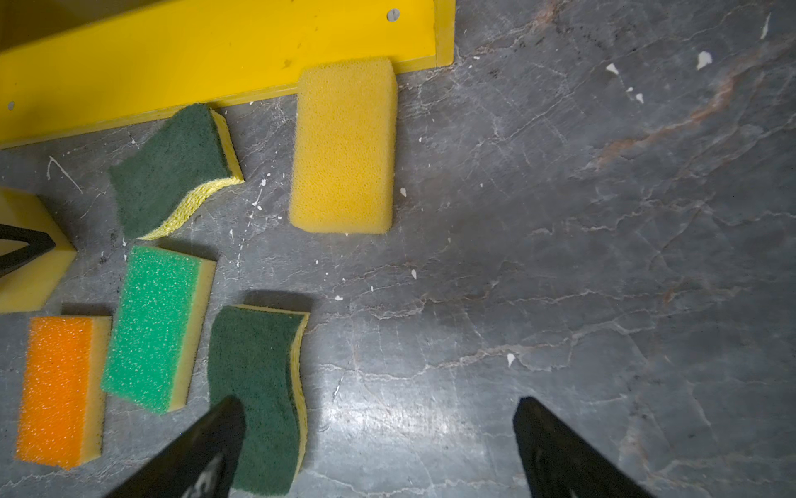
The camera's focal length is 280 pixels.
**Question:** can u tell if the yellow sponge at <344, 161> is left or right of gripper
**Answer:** Left

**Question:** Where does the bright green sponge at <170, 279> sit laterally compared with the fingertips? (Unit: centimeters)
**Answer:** Left by 16.6 centimeters

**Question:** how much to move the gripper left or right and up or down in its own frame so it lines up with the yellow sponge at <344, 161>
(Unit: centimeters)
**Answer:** Left by 2.3 centimeters / up by 5.1 centimeters

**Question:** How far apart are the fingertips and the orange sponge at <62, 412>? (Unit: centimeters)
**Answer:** 31.8 centimeters

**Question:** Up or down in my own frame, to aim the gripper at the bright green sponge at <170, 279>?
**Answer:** Down

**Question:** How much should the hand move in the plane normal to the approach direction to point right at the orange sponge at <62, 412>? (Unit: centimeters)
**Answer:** Left by 27.1 centimeters / down by 13.7 centimeters

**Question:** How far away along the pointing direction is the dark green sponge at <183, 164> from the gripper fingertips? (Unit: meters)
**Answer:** 0.172 meters

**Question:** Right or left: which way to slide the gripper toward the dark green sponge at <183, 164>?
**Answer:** Left

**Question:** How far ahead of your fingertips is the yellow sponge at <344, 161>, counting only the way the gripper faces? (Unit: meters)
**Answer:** 0.135 meters

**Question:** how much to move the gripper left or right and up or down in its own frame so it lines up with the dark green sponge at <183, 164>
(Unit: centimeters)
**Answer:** Left by 15.7 centimeters / up by 4.3 centimeters

